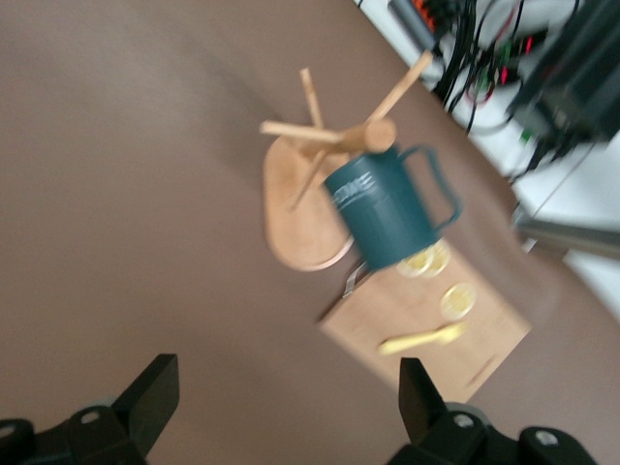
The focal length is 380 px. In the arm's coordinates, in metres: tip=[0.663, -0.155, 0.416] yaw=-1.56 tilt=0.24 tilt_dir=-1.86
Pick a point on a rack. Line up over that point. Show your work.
Rack: at (299, 208)
Going straight down, the gripper lands at: (243, 236)
Error right in the image ≈ 0.085 m
Error up in the image ≈ 0.040 m
Image right, in the arm's axes = (cos(yaw), sin(yaw)) = (cos(-1.56), sin(-1.56)) = (0.011, -1.000)
Image up, in the arm's axes = (-sin(yaw), cos(yaw)) = (1.000, 0.011)
Move = error right · image right + error up · image up = 0.085 · (0.011, -1.000) + 0.040 · (1.000, 0.011) = (0.041, -0.085) m
Goal = tip + move = (0.663, -0.155) + (0.041, -0.085) = (0.704, -0.240) m
Length of the move = √(0.041² + (-0.085)²) = 0.094 m
Lined up to begin with (within 0.02 m)? 0.094 ≥ 0.02, so no
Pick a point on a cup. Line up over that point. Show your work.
Cup: at (384, 208)
Going straight down, the gripper lands at: (243, 236)
Error right in the image ≈ 0.104 m
Error up in the image ≈ 0.060 m
Image right, in the arm's axes = (cos(yaw), sin(yaw)) = (cos(-1.56), sin(-1.56)) = (0.011, -1.000)
Image up, in the arm's axes = (-sin(yaw), cos(yaw)) = (1.000, 0.011)
Move = error right · image right + error up · image up = 0.104 · (0.011, -1.000) + 0.060 · (1.000, 0.011) = (0.061, -0.103) m
Goal = tip + move = (0.663, -0.155) + (0.061, -0.103) = (0.724, -0.258) m
Length of the move = √(0.061² + (-0.103)²) = 0.120 m
Lined up to begin with (within 0.02 m)? 0.120 ≥ 0.02, so no
